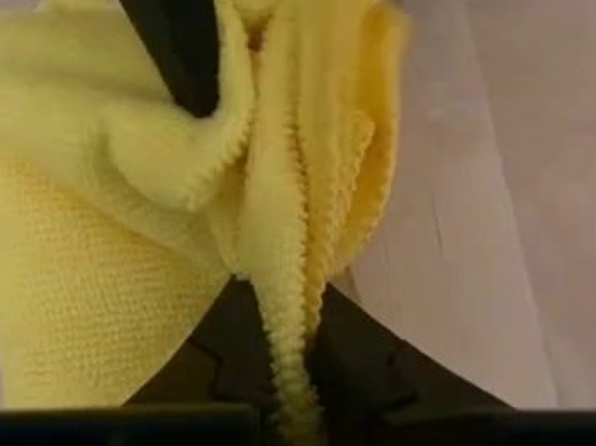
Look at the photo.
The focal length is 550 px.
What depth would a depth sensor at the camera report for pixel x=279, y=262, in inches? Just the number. 3.4
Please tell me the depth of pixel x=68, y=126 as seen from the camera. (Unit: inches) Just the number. 4.0
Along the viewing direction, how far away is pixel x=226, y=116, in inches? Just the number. 3.6
